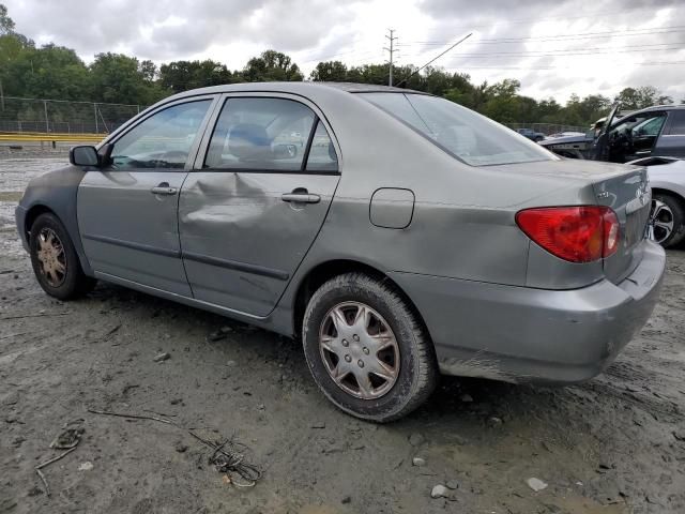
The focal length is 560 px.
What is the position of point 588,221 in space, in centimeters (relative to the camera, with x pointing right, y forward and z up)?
(93, 212, 14)

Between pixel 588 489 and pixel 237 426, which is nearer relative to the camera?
pixel 588 489

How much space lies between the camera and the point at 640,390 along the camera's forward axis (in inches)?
118

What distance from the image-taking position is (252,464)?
7.80 ft

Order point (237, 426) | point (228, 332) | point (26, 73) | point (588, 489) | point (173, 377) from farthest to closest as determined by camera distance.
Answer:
point (26, 73)
point (228, 332)
point (173, 377)
point (237, 426)
point (588, 489)

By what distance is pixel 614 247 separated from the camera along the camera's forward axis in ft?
7.50

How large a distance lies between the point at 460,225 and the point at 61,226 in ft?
10.8

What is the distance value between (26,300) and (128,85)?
55.3 meters

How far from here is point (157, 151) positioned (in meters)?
3.62

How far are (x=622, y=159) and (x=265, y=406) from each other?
24.3ft

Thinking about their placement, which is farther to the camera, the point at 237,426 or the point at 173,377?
the point at 173,377

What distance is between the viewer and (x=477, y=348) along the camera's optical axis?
2287mm

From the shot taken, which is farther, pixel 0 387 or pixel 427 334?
pixel 0 387

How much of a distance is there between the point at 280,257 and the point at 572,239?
54.3 inches

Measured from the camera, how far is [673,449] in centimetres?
246

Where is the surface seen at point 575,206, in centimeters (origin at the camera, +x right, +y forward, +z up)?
(88, 210, 19)

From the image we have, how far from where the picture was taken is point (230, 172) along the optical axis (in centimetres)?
305

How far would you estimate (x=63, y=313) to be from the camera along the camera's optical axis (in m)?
4.22

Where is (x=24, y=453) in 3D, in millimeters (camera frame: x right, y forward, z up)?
(-1385, 2434, -854)

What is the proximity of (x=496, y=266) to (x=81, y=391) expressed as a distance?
7.43ft

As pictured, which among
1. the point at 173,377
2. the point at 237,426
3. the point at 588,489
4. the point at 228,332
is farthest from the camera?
the point at 228,332

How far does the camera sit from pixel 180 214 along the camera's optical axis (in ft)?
10.7

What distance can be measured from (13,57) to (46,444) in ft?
310
